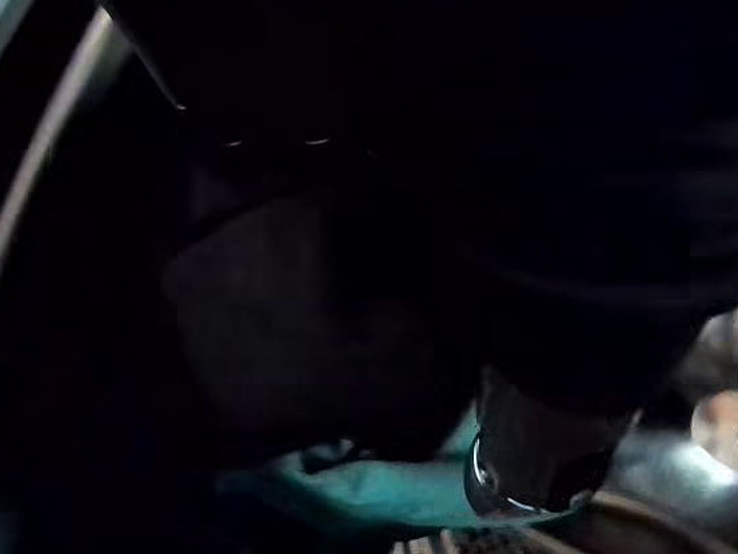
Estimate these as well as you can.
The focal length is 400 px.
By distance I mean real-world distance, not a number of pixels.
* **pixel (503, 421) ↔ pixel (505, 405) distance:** 0.006 m
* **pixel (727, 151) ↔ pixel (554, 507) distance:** 0.096 m
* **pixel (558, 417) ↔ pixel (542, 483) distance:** 0.026 m
